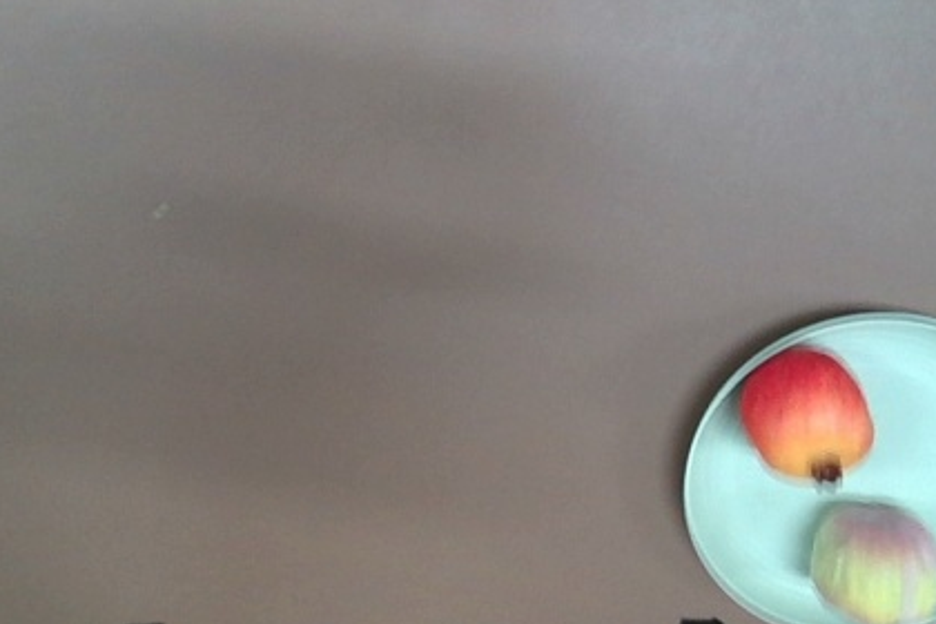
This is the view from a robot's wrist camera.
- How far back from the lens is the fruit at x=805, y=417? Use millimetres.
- About 489 mm from the camera.
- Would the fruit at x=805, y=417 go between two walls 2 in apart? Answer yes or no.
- No
